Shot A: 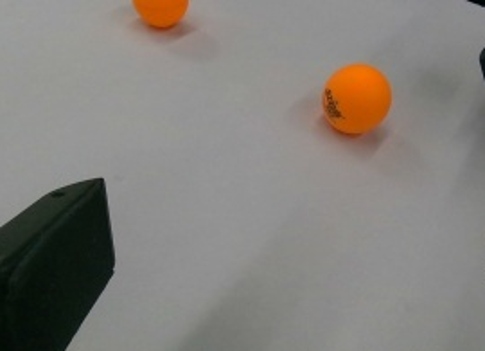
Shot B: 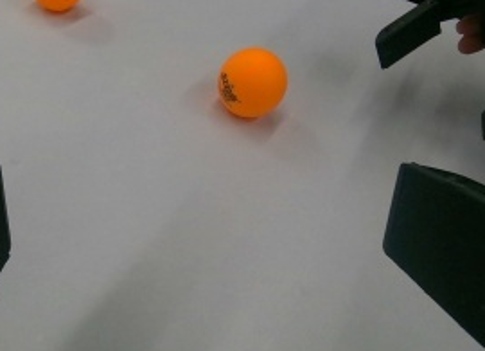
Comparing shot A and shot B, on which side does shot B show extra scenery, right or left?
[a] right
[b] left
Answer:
a
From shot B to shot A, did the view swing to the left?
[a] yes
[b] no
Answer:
a
